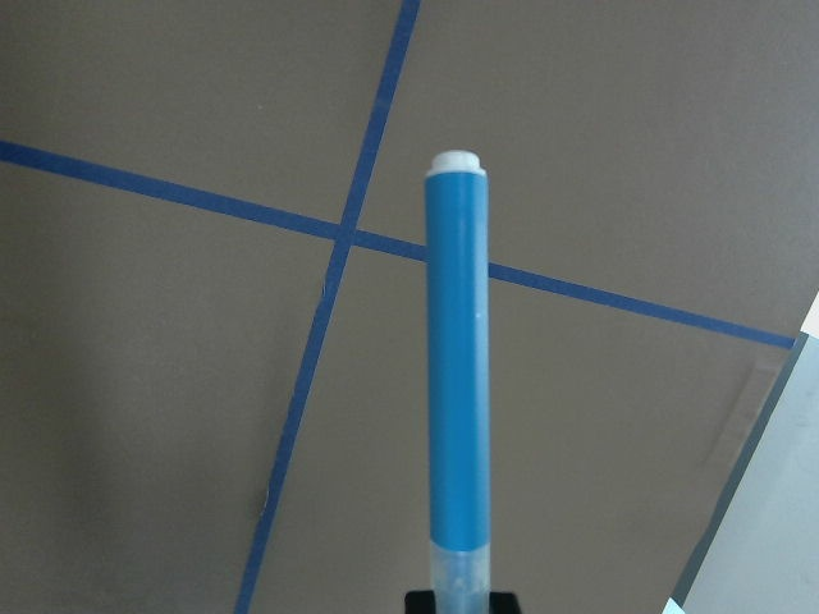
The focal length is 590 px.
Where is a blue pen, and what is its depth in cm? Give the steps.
Pixel: (456, 179)
Edges: (429, 382), (488, 382)
Size in pixels = 488 - 429 = 59 px
Actual size ≈ 1.4 cm
Distance = focal length × actual size / size in pixels = 590 × 1.4 / 59 = 14.0 cm
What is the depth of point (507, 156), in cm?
37.2
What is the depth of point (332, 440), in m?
0.402
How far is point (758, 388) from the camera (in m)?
0.508
